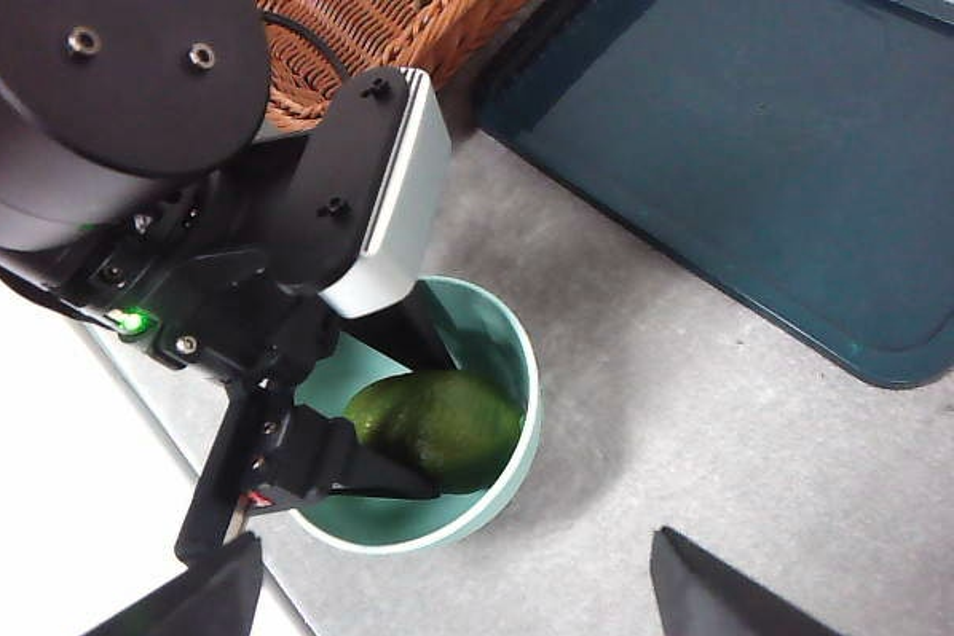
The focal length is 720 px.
<question>what in-plane offset gets the end effector aligned with the dark blue tray at column 763, row 160 in the wrist cam view</question>
<answer>14.2 centimetres right, then 4.6 centimetres up.</answer>
<question>Robot, how far forward along the gripper's axis is the dark blue tray at column 763, row 160 from your fingertips?</question>
<answer>Roughly 24.5 centimetres.</answer>
